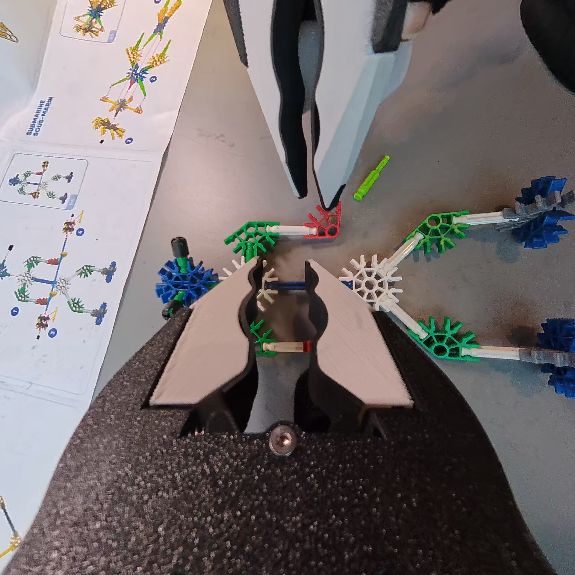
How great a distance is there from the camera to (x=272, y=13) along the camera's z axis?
0.308 feet

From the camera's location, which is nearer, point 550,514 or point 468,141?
point 550,514

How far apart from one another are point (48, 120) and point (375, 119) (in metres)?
0.279

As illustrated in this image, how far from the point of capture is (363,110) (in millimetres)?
94

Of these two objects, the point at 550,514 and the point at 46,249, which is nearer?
the point at 550,514

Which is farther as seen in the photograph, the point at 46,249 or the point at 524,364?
the point at 46,249

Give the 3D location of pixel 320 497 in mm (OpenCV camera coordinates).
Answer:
(6, 38, 44)

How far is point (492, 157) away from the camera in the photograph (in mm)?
164

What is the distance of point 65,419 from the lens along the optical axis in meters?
0.161

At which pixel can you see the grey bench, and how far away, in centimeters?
[466, 124], 17.0 centimeters

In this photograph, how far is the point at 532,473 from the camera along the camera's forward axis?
12.8 cm

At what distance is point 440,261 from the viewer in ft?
0.509

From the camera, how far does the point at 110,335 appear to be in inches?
6.68

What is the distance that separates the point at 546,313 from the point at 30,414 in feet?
1.100

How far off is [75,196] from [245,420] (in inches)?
8.59

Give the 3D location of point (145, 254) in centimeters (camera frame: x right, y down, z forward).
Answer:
(-10.5, -2.5, 17.9)

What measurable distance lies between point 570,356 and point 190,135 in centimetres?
27.3

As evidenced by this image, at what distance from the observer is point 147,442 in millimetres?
55
